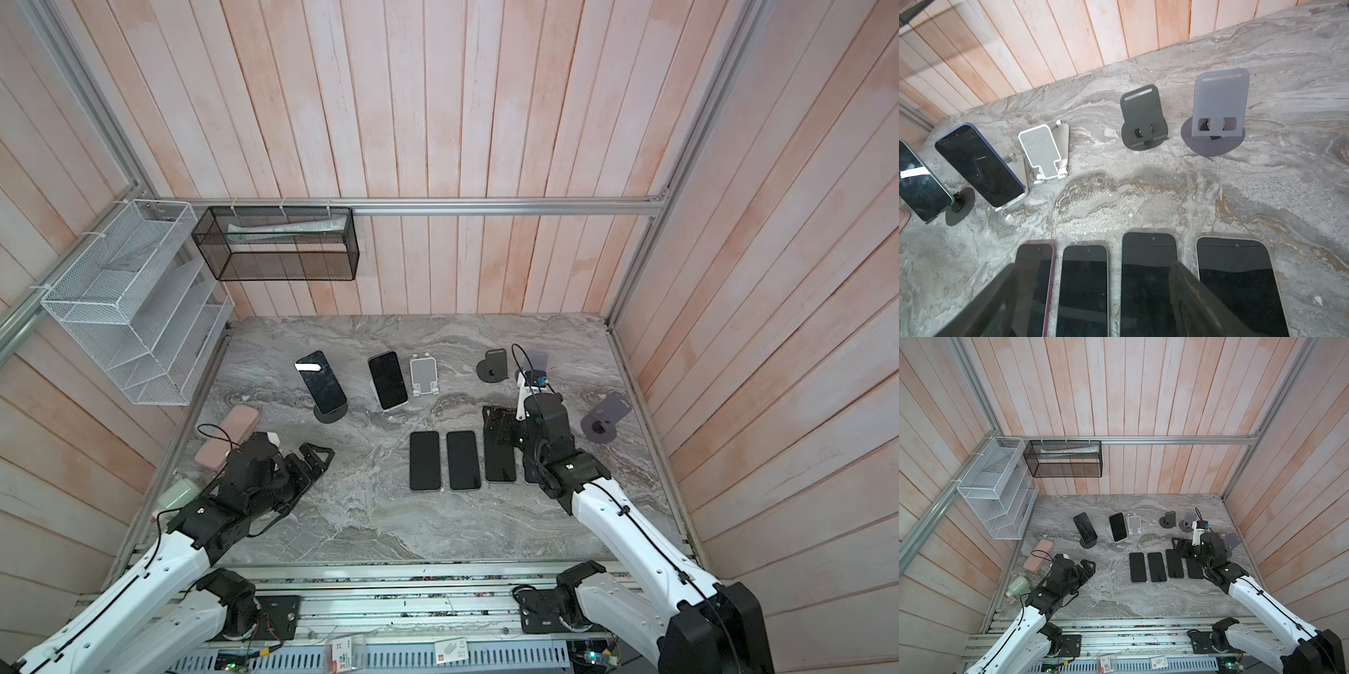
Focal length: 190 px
<question>Along the viewing direction, how far away is pixel x=1043, y=74? Answer in mm. Number only.</question>
<answer>500</answer>
<question>Would you say the dark phone near x=911, y=179 sits under 200 mm away from the camera?</question>
<answer>No.</answer>
<question>Has pixel x=1255, y=65 got more than 200 mm of space between it and the camera?</question>
<answer>Yes.</answer>
